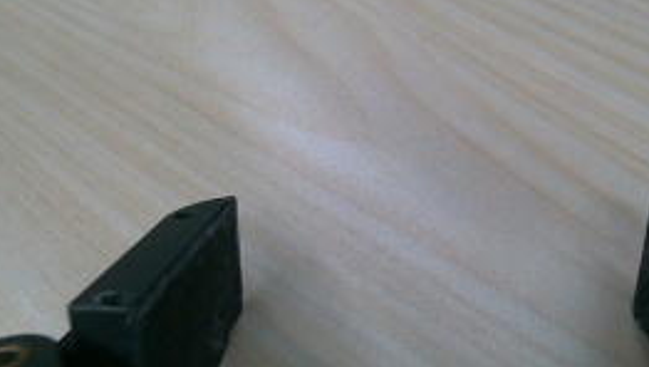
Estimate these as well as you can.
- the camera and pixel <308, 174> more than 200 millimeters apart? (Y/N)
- N
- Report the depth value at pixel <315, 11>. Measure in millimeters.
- Approx. 146 millimeters
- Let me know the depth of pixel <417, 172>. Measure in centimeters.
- Approx. 11.8 centimeters
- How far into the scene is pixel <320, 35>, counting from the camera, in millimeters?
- Approx. 141 millimeters
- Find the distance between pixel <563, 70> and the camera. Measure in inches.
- Approx. 5.1 inches
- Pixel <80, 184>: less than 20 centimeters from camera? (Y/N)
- Y
